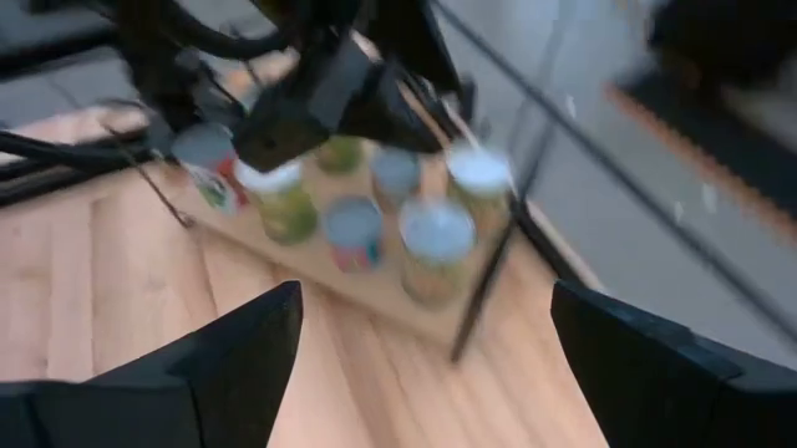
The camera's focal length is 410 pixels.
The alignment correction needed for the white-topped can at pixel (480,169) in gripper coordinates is 74mm to the right and 34mm down.
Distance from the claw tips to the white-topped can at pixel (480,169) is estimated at 319mm.
